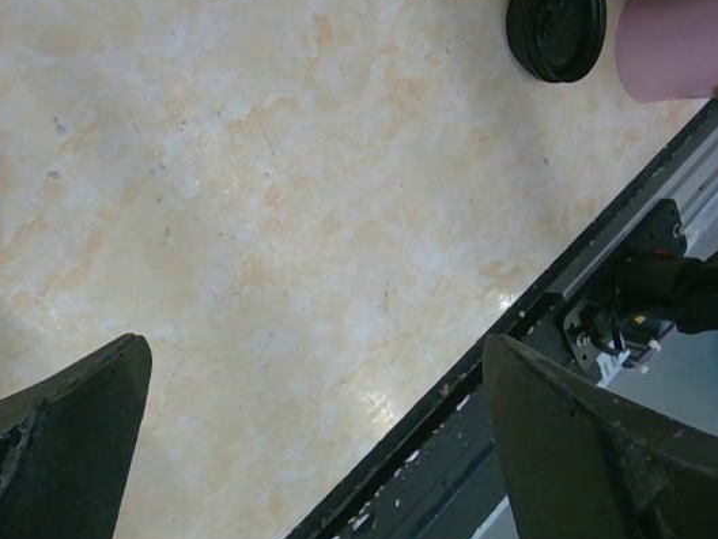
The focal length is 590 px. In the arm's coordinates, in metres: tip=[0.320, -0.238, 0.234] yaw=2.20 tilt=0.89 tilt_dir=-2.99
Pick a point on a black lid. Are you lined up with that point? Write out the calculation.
Black lid: pixel (555, 17)
Going straight down, the gripper lands at: (127, 272)
Error right in the picture ≈ 0.326 m
Error up in the picture ≈ 0.187 m
Picture right, in the arm's axes = (cos(yaw), sin(yaw)) = (cos(2.20), sin(2.20)) = (-0.589, 0.808)
Picture up, in the arm's axes = (-sin(yaw), cos(yaw)) = (-0.808, -0.589)
Move = error right · picture right + error up · picture up = 0.326 · (-0.589, 0.808) + 0.187 · (-0.808, -0.589) = (-0.343, 0.153) m
New position = tip + move = (0.320, -0.238) + (-0.343, 0.153) = (-0.023, -0.085) m
Length of the move = √((-0.343)² + 0.153²) = 0.376 m
Lined up (within 0.02 m)? 0.376 ≥ 0.02, so no
